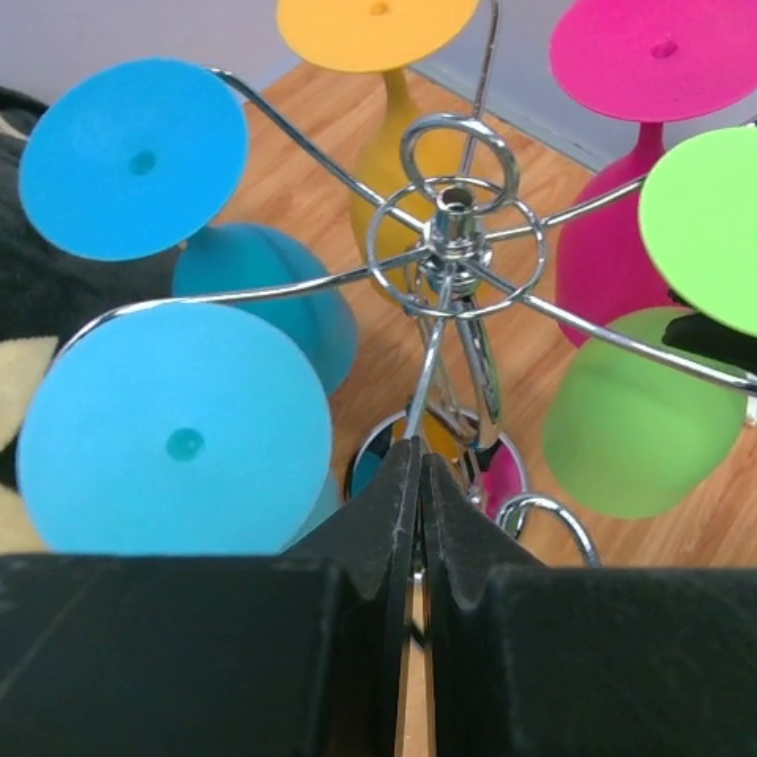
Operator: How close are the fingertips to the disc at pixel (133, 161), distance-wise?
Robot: 13.7 cm.
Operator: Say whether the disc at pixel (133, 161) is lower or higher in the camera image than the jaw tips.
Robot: Higher.
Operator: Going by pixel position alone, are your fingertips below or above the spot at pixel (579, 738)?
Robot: Above.
